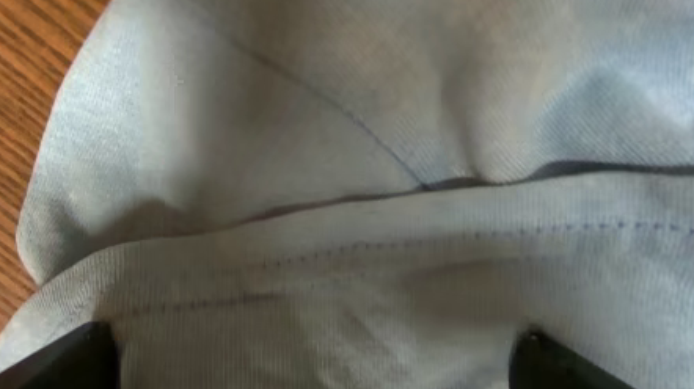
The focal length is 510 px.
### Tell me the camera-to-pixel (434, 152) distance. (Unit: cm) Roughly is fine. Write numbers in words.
ten centimetres

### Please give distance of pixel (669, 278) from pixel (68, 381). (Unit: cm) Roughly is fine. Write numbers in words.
eleven centimetres

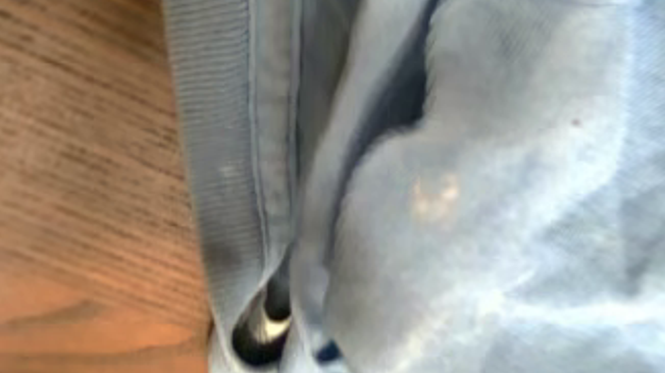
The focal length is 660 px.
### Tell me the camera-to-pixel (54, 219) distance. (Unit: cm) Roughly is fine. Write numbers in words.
fourteen centimetres

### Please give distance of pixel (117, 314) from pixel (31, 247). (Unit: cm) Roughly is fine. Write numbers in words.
three centimetres

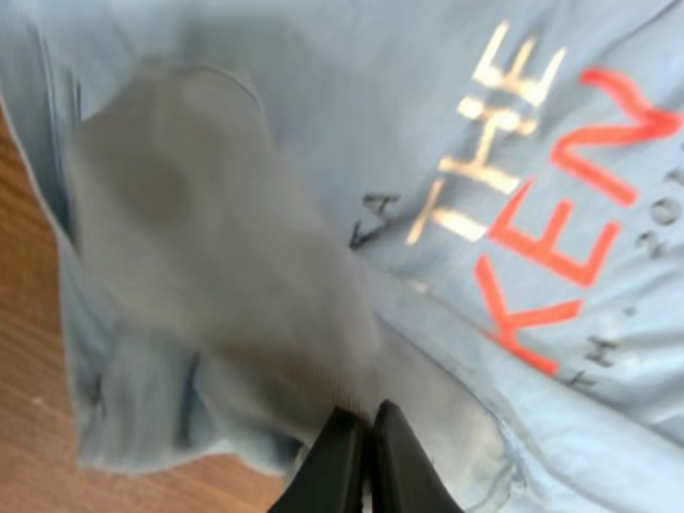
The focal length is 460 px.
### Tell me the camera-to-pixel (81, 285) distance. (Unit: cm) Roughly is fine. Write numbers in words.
eighteen centimetres

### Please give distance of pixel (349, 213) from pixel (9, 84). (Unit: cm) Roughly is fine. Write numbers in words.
thirteen centimetres

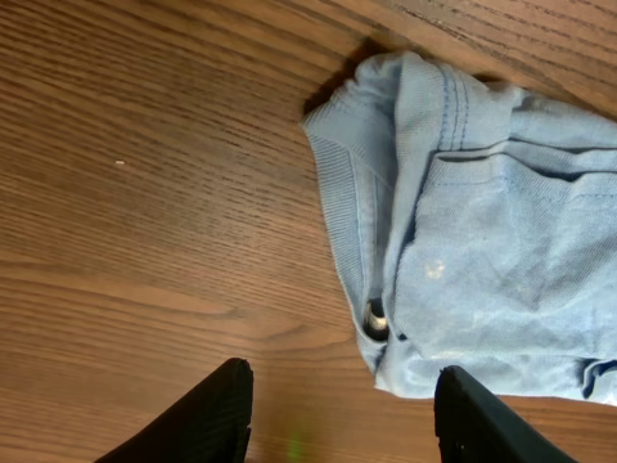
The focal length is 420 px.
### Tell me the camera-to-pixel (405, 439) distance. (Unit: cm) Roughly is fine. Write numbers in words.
thirty-one centimetres

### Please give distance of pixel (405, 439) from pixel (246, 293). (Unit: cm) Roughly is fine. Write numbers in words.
eighteen centimetres

